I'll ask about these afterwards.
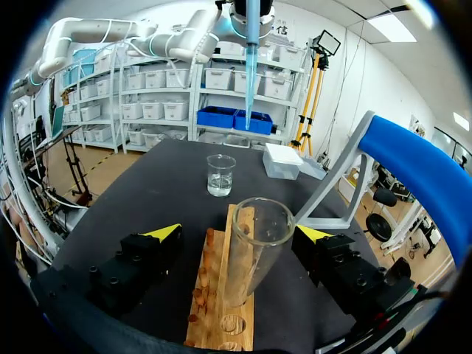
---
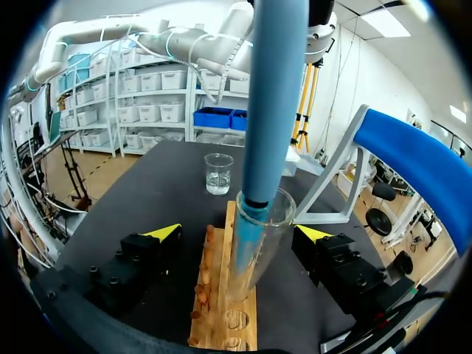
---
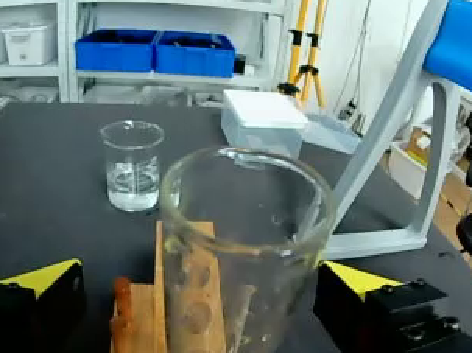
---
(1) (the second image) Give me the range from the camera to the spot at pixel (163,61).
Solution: roughly 4 ft
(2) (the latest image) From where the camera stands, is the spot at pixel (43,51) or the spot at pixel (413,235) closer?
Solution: the spot at pixel (413,235)
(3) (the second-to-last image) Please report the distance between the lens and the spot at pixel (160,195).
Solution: roughly 1 ft
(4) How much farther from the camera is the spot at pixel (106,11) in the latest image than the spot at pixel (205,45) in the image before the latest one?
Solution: 5 ft
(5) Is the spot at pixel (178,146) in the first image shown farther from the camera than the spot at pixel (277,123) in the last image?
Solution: yes
